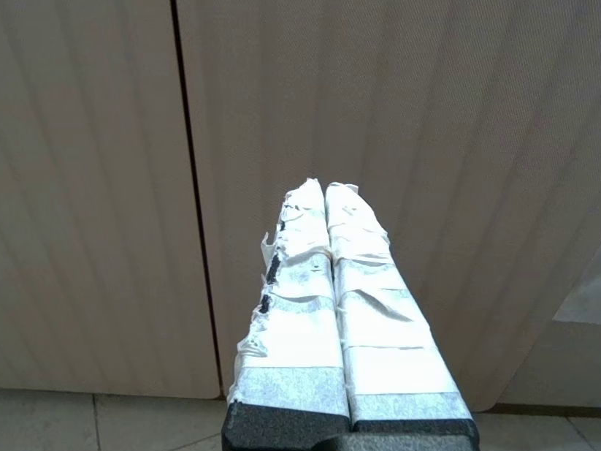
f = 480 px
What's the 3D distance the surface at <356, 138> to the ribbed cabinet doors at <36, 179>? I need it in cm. 30.0 centimetres
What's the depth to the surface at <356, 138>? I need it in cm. 41.2 centimetres
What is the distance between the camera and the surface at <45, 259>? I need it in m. 0.515 metres
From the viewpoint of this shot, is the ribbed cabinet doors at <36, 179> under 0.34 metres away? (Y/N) N
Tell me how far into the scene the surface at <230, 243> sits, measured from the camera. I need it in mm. 497 millimetres
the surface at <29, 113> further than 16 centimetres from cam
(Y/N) Y
